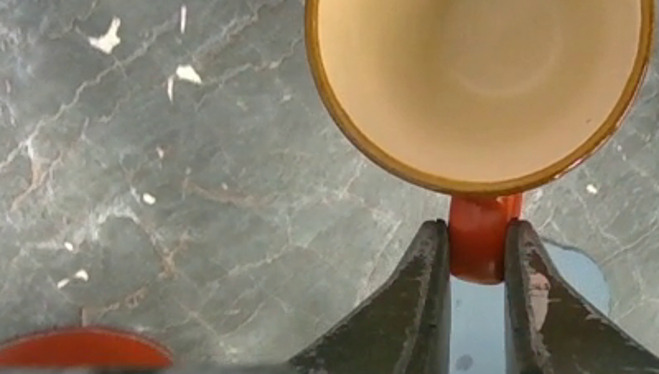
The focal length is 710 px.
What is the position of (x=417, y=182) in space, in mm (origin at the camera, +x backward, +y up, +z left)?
(-134, 1, -17)

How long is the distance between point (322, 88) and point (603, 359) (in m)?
0.079

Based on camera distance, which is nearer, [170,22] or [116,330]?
[170,22]

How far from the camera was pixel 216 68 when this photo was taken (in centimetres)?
24.1

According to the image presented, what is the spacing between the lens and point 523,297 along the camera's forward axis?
0.322 ft

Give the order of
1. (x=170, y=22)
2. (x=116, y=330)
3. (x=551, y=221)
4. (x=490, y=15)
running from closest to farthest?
(x=490, y=15) → (x=170, y=22) → (x=116, y=330) → (x=551, y=221)

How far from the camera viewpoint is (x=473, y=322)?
28.1 centimetres

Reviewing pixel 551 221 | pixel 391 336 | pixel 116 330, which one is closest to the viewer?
pixel 391 336

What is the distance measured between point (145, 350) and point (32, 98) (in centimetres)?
8.9

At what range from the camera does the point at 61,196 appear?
0.243m

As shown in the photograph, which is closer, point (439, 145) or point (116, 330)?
point (439, 145)

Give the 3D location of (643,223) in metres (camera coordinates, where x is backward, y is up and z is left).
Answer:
(-0.286, -0.016, -0.133)

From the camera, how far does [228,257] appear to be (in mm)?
258

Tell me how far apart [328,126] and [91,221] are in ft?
0.262

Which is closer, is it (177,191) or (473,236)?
(473,236)

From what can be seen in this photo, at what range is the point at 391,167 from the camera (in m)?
0.135

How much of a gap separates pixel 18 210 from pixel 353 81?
145mm

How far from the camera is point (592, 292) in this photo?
286mm

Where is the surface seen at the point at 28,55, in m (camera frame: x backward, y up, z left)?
(-0.231, 0.039, 0.086)

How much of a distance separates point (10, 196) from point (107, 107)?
0.127ft

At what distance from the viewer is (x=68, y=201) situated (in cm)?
24.4

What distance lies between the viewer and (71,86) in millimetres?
235

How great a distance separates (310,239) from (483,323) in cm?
7.9
